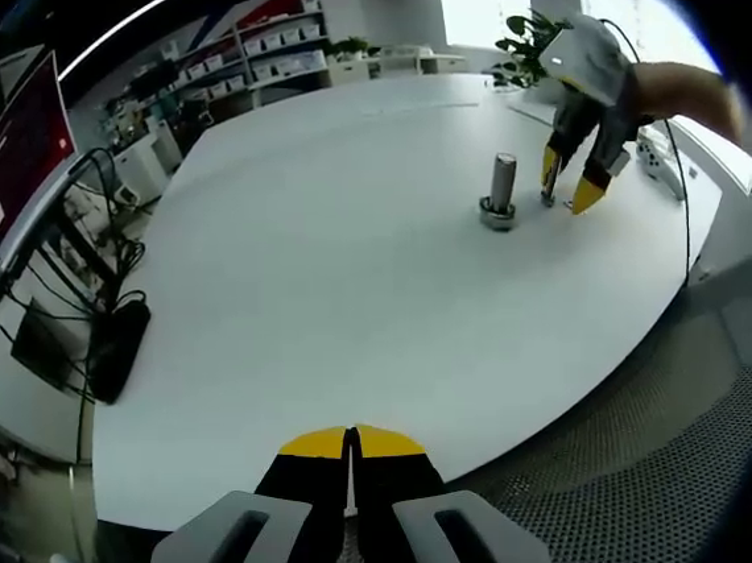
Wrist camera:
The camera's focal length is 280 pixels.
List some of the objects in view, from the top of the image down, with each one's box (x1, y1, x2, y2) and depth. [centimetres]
white storage bin: [327, 61, 369, 86], 206.8 cm
white storage bin: [253, 63, 273, 82], 331.4 cm
white storage bin: [227, 74, 245, 92], 334.4 cm

